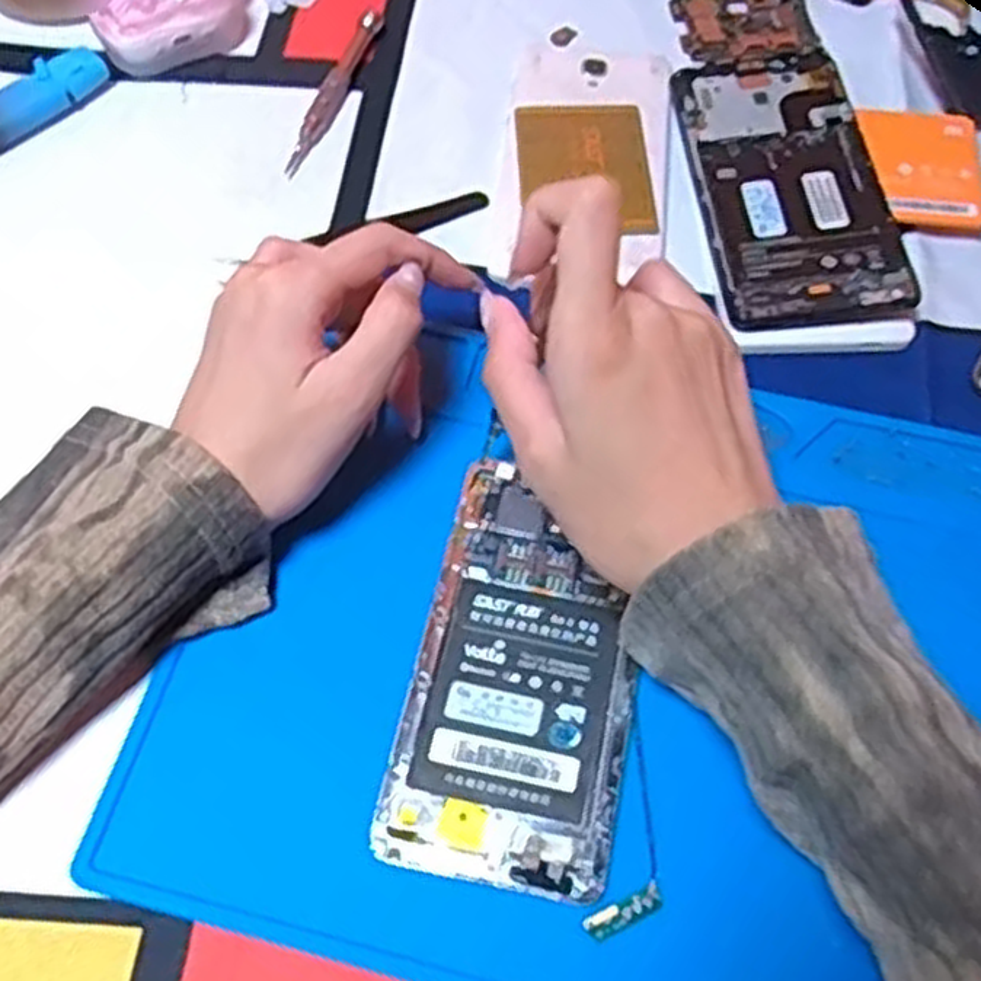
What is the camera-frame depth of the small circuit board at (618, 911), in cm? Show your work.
Edges: (587, 933), (661, 892)
Real size parallel to the image plane ~ 2.5 cm
Size in pixels = sqrt((661 - 587)**2 + (933 - 892)**2) = 85 px
Focal length ~ 1050 px
Depth = focal length * real size / size in pixels = 1050 * 2.5 / 85 = 30.9 cm
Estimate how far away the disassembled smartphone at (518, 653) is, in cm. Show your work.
Edges: (510, 463), (427, 874)
Real size parallel to the image plane ~ 13.6 cm
Size in pixels = sqrt((510 - 427)**2 + (874 - 463)**2) = 419 px
Depth = focal length * real size / size in pixels = 1050 * 13.6 / 419 = 34.1 cm
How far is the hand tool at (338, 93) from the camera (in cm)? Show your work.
Edges: (376, 10), (288, 178)
Real size parallel to the image plane ~ 8.6 cm
Size in pixels = sqrt((376 - 288)**2 + (178 - 10)**2) = 190 px
Depth = focal length * real size / size in pixels = 1050 * 8.6 / 190 = 47.5 cm
